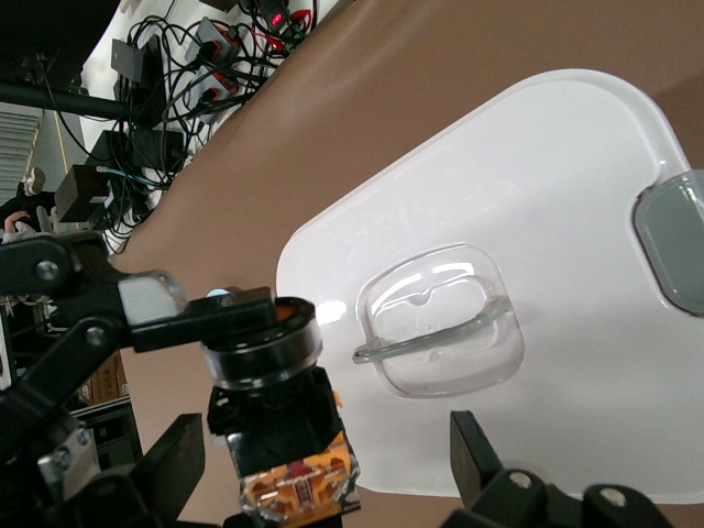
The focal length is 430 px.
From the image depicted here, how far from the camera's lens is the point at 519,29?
0.386 metres

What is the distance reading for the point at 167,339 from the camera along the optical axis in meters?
0.110

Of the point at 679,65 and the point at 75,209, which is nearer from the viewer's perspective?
the point at 679,65

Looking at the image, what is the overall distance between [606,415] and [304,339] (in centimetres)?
19.1

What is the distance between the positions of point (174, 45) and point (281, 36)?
0.382m

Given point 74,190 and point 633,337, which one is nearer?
point 633,337

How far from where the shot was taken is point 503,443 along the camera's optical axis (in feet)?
0.882

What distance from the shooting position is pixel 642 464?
214 millimetres

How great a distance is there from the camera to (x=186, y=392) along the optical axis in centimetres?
96.4

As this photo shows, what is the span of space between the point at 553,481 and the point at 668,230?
0.155 meters

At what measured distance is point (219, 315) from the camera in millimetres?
111

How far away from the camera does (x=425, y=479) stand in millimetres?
316

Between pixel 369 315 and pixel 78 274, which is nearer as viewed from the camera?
pixel 78 274

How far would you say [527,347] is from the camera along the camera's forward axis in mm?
251

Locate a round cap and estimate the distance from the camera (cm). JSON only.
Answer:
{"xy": [275, 380], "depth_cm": 11.6}

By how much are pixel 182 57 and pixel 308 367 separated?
894mm

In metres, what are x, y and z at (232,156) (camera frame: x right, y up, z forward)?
(-0.211, 0.189, 0.735)

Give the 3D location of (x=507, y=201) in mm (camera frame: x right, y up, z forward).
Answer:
(90, 38, 249)
